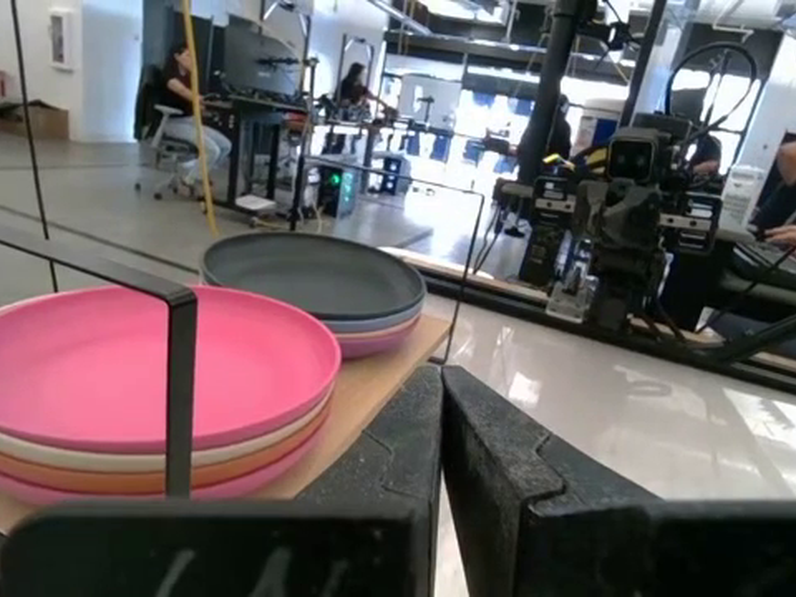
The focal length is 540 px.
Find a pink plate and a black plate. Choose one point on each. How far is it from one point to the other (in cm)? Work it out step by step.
Pink plate: pixel (53, 365), depth ≈ 27.5 cm
Black plate: pixel (327, 274), depth ≈ 51.0 cm
Difference in the image plane ≈ 12.8 cm
Depth difference = 51.0 − 27.5 = 23.5 cm
Straight-line distance = √(difference in the image plane² + depth difference²) = √(12.8² + 23.5²) = 26.8 cm
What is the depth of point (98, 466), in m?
0.197
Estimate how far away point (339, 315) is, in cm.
40.3
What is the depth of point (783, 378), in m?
0.664
